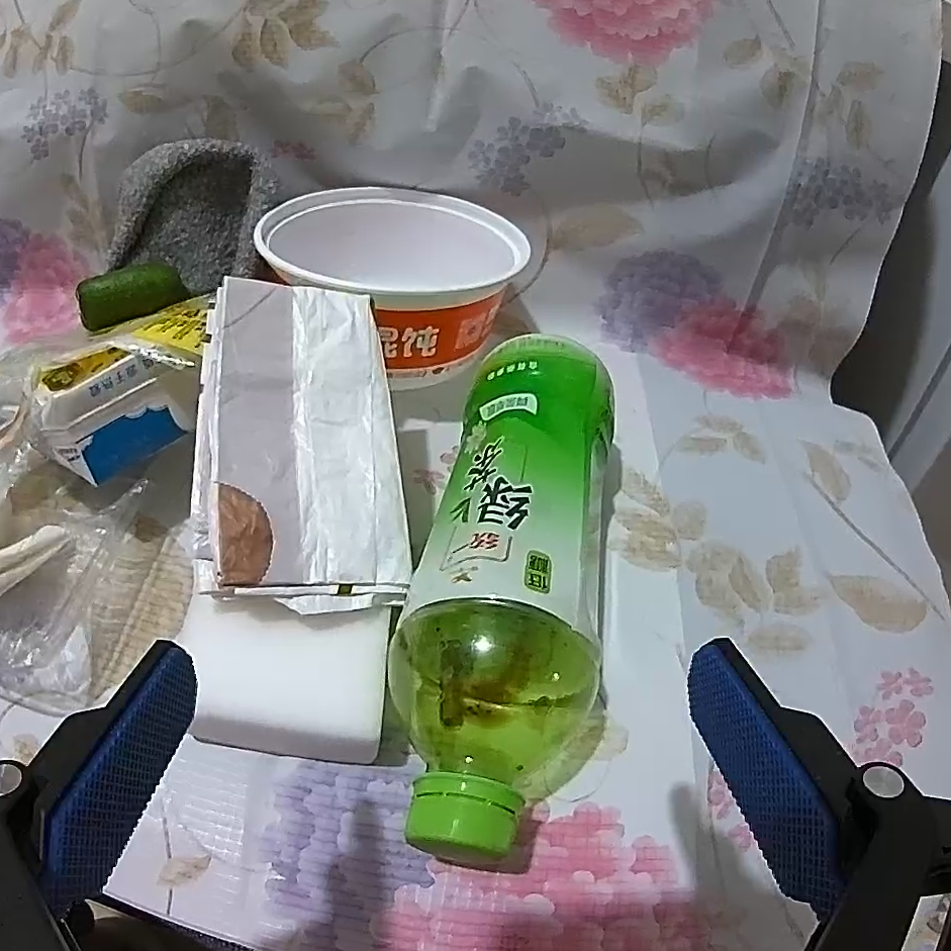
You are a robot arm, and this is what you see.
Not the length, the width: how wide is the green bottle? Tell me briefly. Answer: I'd estimate 58 millimeters.
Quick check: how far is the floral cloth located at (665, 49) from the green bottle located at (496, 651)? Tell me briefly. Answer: Best guess: 326 millimeters.
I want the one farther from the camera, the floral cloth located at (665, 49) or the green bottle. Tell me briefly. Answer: The floral cloth lies farther out.
